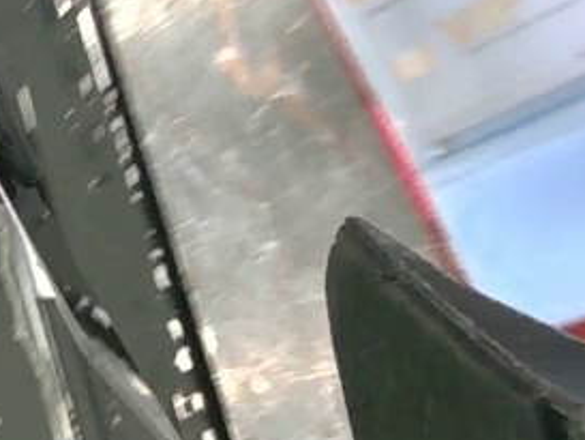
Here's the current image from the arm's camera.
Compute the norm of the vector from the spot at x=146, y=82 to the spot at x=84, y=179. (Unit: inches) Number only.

1.9

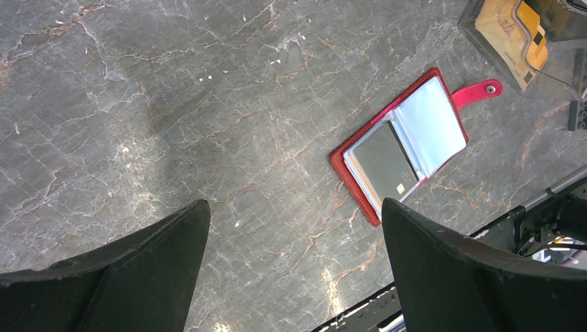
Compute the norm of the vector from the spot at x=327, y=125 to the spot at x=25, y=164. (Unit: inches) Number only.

9.4

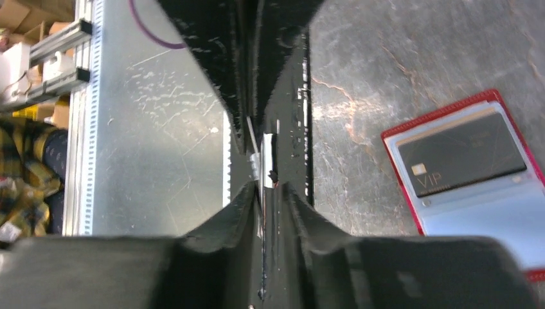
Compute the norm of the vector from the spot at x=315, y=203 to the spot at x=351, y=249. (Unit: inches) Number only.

11.7

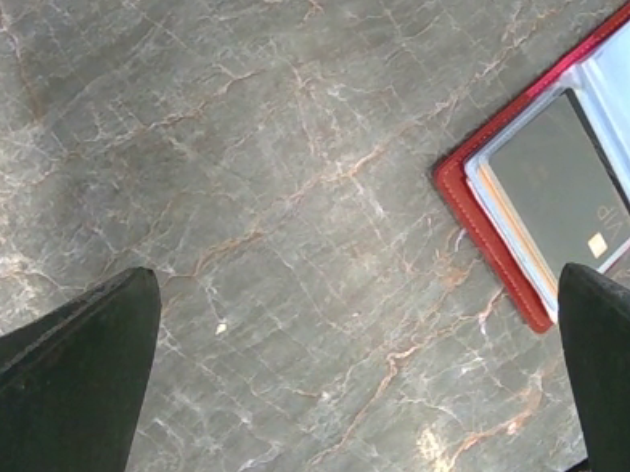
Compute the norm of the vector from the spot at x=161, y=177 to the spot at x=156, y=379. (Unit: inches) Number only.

3.2

